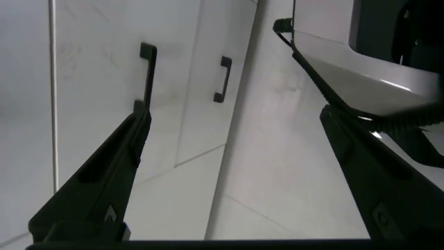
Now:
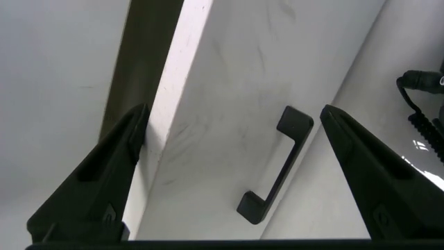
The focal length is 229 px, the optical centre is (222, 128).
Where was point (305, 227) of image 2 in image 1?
[249, 161]
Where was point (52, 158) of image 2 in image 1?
[26, 91]
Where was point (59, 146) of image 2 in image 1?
[28, 84]
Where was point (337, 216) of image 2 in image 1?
[269, 145]
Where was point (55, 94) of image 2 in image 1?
[19, 53]
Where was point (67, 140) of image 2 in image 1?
[32, 80]
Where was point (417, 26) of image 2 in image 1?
out of view
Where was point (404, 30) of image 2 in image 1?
out of view
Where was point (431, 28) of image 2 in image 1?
out of view
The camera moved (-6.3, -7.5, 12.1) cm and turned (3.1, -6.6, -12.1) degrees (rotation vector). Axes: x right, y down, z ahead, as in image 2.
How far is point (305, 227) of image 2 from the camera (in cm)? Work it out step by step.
Same point in image 1: (249, 161)
Lens distortion: small
Without the rotation = (249, 161) rotated by (-3.1, 6.6, 12.1) degrees = (267, 182)
Shift in y = 182 − 227 = -45 px
Pixels from centre = 182 − 128 = 54 px
Depth = (focal length × move down − pixels from centre × move ahead) / shift = (229 × (-7.5) − 54 × 12.1) / (-45) = (-1717.5 − 653.4) / (-45) = -2370.9 / (-45) = 52.7 cm
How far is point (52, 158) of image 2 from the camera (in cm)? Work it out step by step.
Same point in image 1: (26, 91)
Lens distortion: small
Without the rotation = (26, 91) rotated by (-3.1, 6.6, 12.1) degrees = (79, 72)
Shift in y = 72 − 158 = -86 px
Pixels from centre = 72 − 128 = -56 px
Depth = (focal length × move down − pixels from centre × move ahead) / shift = (229 × (-7.5) − (-56) × 12.1) / (-86) = (-1717.5 − (-677.6)) / (-86) = -1039.9 / (-86) = 12.1 cm
